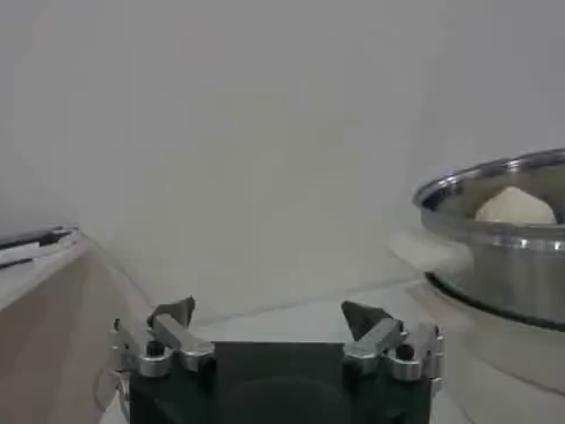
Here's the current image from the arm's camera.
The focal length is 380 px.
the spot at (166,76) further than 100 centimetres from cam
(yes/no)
no
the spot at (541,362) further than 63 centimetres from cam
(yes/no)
no
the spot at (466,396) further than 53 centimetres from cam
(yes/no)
no
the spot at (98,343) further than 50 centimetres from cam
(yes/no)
yes
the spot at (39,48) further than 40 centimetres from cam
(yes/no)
yes
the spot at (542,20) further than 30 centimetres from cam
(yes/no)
yes
